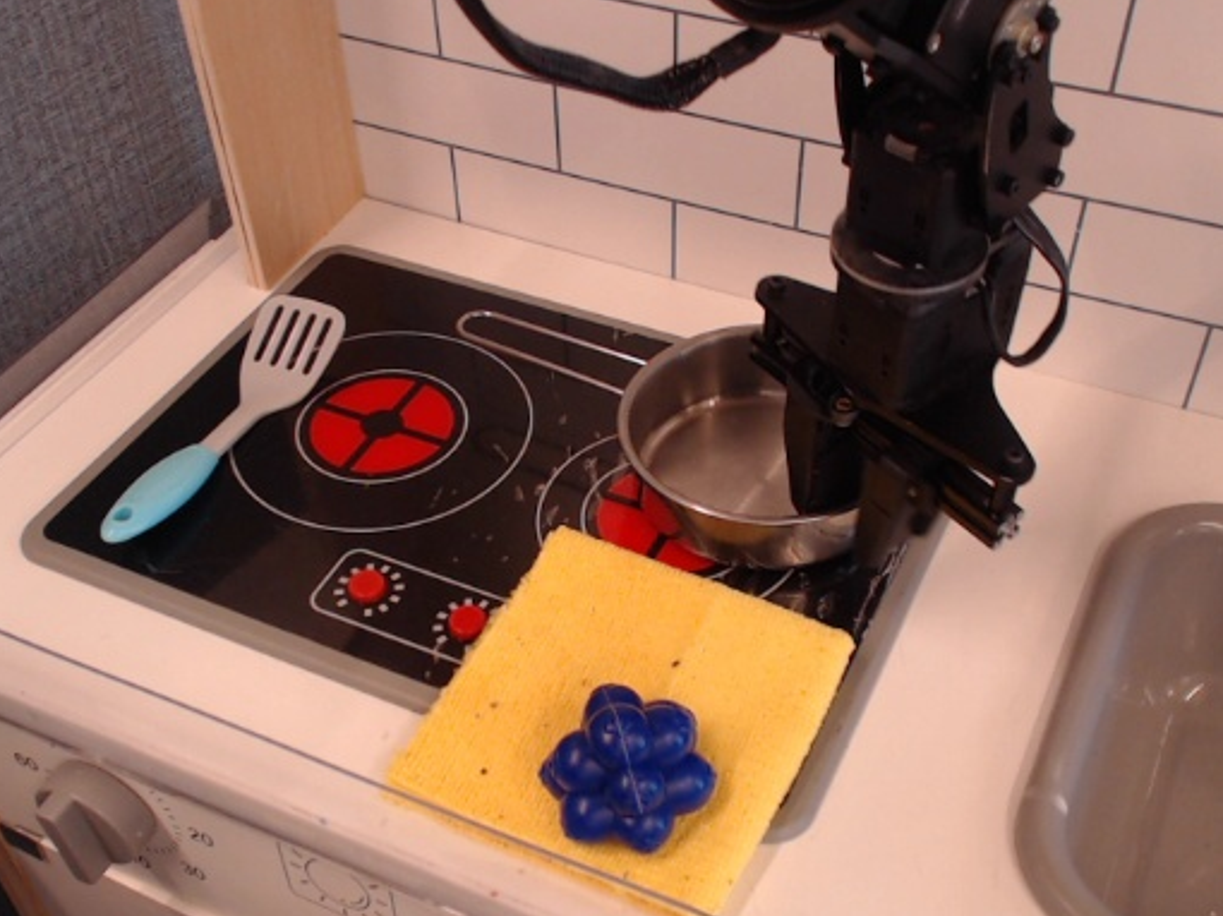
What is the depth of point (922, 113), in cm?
35.2
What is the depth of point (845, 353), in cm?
40.3
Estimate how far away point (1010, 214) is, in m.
0.360
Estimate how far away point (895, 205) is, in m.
0.357
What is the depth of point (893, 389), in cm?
39.3
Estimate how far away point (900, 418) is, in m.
0.397
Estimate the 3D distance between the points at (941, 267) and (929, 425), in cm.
4.8
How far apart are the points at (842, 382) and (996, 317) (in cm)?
4.5
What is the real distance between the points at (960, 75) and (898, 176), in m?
0.039
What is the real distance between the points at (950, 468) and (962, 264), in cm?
6.4
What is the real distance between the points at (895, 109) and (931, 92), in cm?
1.2
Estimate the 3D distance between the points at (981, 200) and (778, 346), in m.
0.105
